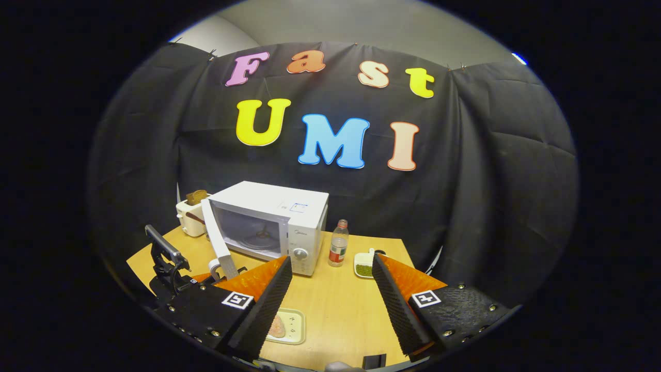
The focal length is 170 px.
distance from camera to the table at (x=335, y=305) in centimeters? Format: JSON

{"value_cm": 37.4}

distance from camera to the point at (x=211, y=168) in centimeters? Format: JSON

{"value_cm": 82.6}

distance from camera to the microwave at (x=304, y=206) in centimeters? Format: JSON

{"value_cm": 52.9}

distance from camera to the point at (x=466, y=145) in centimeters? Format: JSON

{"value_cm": 59.5}

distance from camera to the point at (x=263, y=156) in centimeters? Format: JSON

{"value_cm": 83.8}

